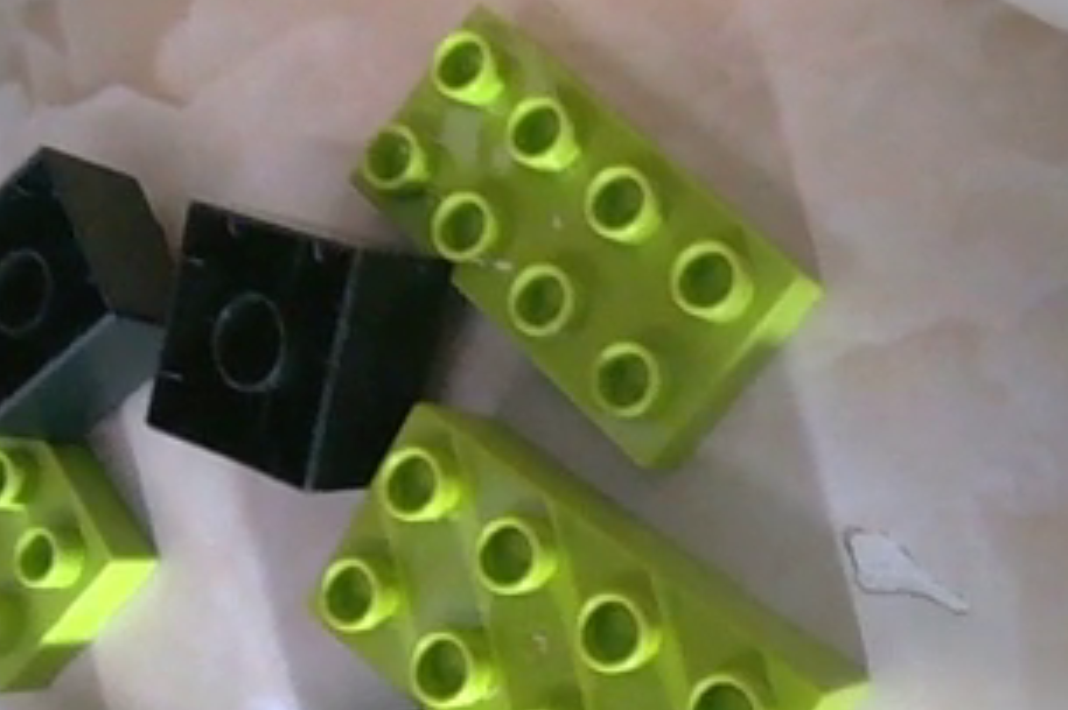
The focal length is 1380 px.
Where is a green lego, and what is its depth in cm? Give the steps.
Location: (625, 281)
Opposite edges: (503, 320), (651, 148)
Apparent size = sqrt((651 - 503)^2 + (320 - 148)^2) = 227 px
Real size: about 2.9 cm
Distance from the camera = focal length * real size / apparent size = 1380 * 2.9 / 227 = 17.6 cm
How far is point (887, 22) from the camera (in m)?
0.176
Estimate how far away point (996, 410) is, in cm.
16.3
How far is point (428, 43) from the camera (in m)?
0.205
